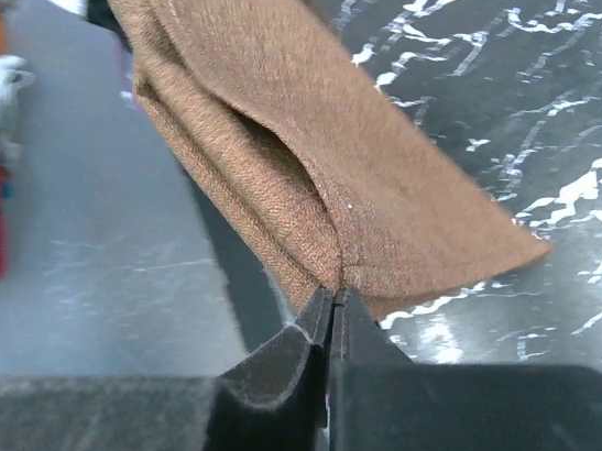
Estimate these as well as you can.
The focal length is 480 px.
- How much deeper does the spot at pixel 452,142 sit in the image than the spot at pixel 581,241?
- About 5.6cm
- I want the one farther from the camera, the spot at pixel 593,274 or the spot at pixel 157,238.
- The spot at pixel 157,238
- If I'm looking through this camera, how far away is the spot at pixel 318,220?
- About 17.0cm
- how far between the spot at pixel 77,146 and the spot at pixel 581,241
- About 53.7cm
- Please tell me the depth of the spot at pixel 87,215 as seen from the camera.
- About 56.2cm
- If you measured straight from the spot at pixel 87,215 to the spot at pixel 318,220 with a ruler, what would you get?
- About 46.0cm
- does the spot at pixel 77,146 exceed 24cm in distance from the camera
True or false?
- True
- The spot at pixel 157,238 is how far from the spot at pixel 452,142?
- About 30.9cm
